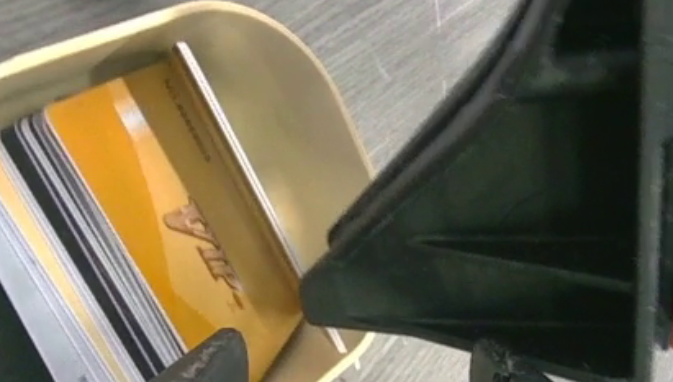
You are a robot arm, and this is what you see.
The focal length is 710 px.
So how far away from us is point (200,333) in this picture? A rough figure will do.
18 cm
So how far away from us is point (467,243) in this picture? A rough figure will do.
14 cm
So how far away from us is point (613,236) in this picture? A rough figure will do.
13 cm
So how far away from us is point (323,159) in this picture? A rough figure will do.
21 cm
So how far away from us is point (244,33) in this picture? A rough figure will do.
20 cm
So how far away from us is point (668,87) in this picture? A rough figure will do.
11 cm
